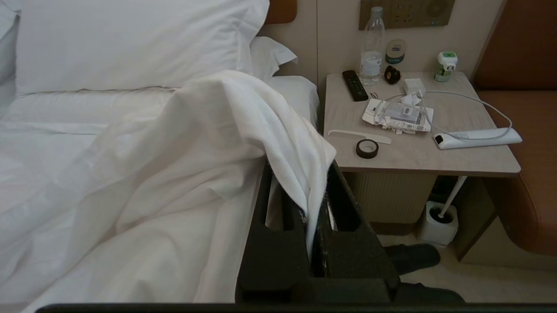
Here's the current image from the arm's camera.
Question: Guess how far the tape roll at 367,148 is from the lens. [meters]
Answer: Roughly 0.744 meters

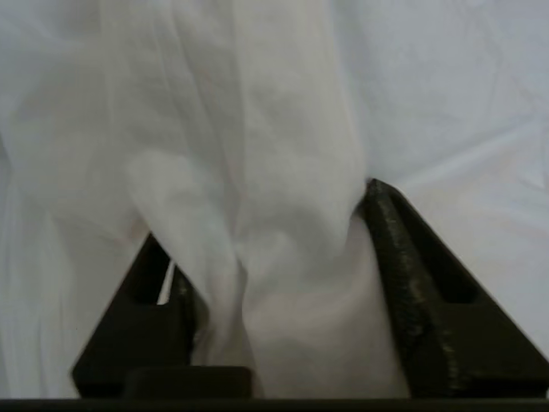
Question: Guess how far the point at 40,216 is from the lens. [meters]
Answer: Roughly 0.179 meters

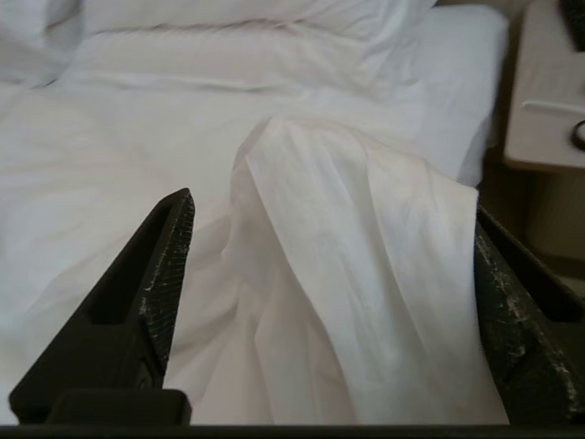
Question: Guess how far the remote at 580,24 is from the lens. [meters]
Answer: Roughly 0.757 meters

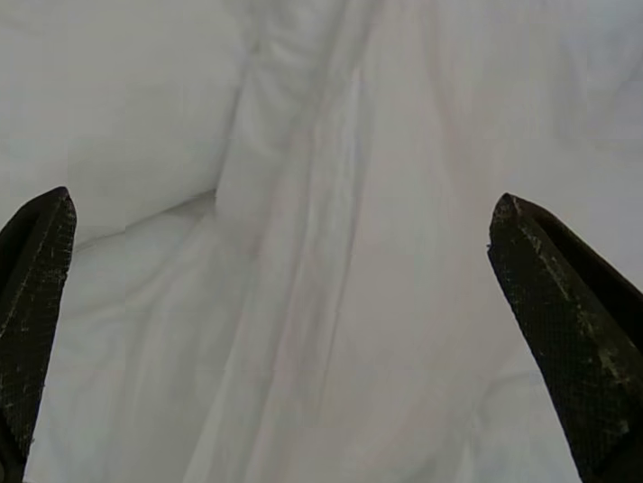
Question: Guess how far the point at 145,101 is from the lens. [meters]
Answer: Roughly 0.430 meters

